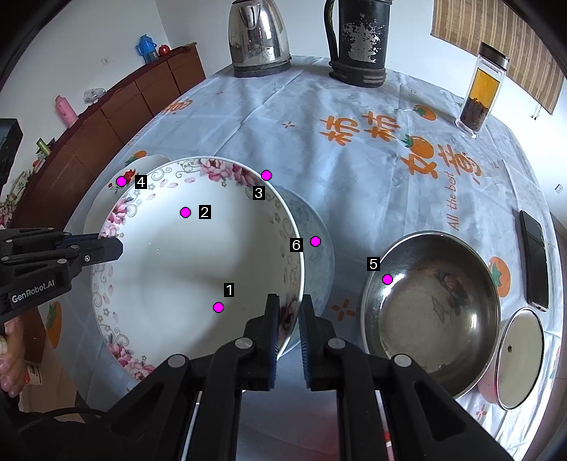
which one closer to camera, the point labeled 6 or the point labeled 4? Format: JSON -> {"answer": "point labeled 6"}
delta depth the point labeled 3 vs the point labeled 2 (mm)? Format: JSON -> {"answer_mm": 95}
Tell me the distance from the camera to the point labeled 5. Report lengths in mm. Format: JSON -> {"answer_mm": 147}
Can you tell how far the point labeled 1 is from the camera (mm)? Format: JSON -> {"answer_mm": 145}
